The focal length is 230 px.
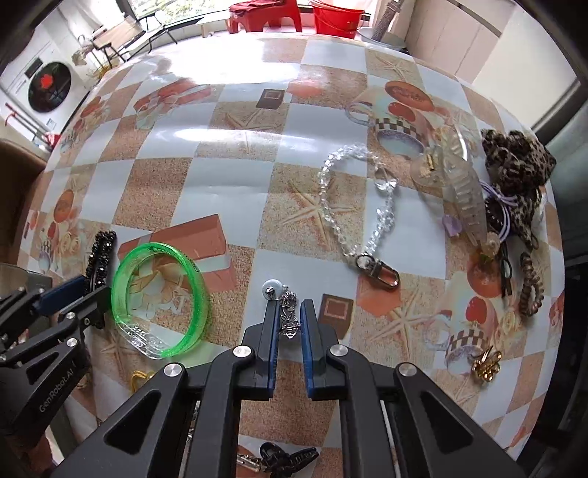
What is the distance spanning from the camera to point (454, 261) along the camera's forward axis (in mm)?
128

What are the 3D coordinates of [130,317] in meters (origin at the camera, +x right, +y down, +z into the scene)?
(-0.113, 0.047, 0.127)

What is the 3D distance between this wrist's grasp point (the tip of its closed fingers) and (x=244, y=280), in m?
0.033

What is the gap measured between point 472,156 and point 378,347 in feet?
0.501

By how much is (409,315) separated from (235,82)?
23.5cm

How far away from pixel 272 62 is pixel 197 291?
0.710 ft

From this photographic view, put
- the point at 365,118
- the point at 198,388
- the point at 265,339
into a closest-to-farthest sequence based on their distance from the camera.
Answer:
1. the point at 198,388
2. the point at 265,339
3. the point at 365,118

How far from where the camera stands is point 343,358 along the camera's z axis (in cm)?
7.1

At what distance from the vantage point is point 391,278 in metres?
0.127

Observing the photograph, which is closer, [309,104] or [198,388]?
[198,388]

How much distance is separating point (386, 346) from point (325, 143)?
0.141 meters

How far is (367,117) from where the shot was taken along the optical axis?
15.0 centimetres

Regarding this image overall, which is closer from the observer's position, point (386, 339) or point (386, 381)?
point (386, 381)

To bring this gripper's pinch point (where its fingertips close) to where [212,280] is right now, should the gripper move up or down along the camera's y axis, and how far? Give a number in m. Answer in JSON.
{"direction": "up", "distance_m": 0.019}

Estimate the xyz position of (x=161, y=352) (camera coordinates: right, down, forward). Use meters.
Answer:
(-0.081, 0.065, 0.118)

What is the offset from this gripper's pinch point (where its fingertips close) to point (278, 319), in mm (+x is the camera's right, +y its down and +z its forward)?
(-6, -4, -24)

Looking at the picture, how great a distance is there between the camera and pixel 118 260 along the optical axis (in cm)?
13.7

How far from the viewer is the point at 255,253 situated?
0.134m

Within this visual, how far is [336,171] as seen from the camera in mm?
143

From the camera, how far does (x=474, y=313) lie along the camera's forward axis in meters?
0.119

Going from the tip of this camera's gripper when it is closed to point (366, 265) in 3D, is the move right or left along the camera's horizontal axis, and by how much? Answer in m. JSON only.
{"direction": "right", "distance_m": 0.045}

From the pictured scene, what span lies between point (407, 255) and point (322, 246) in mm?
56

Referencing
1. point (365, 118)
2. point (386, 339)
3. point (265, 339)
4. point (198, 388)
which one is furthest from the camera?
point (365, 118)

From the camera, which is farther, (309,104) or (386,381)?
(309,104)

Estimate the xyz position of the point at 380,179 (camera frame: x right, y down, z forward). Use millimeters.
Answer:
(63, -49, 141)

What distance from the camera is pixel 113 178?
15.3 cm

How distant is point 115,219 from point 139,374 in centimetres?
12.2
